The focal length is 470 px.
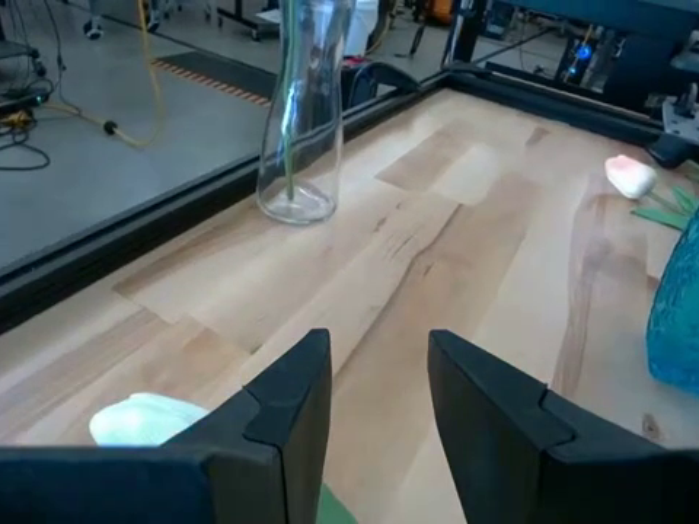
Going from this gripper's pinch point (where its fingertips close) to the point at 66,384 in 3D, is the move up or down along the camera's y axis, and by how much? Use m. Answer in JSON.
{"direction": "down", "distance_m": 0.032}

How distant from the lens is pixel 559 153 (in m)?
0.522

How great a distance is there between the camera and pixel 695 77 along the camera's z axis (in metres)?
0.784

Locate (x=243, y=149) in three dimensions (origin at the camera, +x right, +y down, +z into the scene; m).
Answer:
(-0.521, -0.555, 2.311)

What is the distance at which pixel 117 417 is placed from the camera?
0.502 ft

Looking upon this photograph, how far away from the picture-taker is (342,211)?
346 millimetres

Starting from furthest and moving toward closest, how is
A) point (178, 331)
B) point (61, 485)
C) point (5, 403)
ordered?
point (178, 331)
point (5, 403)
point (61, 485)

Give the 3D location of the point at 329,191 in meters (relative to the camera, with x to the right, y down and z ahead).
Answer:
(-0.014, -0.049, 0.329)

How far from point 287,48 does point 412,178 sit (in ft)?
0.557

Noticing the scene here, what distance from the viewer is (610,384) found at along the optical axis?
0.811 feet

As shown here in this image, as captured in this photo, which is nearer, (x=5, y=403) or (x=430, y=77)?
(x=5, y=403)

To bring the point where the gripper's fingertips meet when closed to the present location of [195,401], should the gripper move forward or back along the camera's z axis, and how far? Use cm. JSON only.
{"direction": "forward", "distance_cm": 8.9}

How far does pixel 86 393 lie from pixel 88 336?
33mm

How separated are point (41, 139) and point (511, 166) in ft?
7.440

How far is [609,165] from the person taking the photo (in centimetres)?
45.6

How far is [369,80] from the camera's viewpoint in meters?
0.562

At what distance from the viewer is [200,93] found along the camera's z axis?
281.5cm

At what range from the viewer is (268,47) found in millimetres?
3797

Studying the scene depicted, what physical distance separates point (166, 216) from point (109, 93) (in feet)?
9.135

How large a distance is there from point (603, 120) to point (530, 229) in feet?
1.066

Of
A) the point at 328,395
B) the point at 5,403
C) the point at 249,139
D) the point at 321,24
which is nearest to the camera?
the point at 328,395

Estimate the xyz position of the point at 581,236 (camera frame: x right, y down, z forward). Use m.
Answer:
(0.183, -0.020, 0.374)

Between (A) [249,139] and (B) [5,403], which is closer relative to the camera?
(B) [5,403]

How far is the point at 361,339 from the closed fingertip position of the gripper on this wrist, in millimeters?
136

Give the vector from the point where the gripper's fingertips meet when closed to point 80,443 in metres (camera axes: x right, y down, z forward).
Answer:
(-0.110, 0.049, 0.066)

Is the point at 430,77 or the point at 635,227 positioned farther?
the point at 430,77
